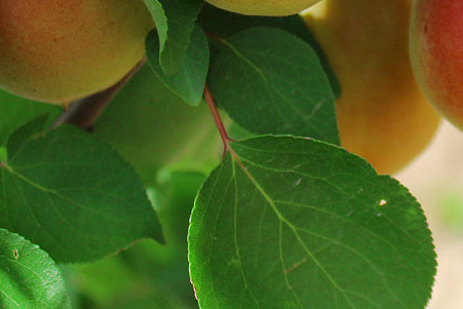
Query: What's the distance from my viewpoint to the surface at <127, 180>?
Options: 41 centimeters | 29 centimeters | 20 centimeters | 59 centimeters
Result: 29 centimeters
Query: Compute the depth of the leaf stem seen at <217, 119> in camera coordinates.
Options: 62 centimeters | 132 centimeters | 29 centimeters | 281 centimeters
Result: 29 centimeters
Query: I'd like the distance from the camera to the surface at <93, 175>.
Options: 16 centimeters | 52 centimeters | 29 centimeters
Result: 29 centimeters
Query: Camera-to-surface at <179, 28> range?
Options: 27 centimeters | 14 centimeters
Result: 27 centimeters
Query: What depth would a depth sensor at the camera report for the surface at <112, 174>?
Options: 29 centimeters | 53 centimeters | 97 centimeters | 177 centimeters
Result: 29 centimeters
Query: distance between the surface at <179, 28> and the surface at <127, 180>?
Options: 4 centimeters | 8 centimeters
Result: 4 centimeters
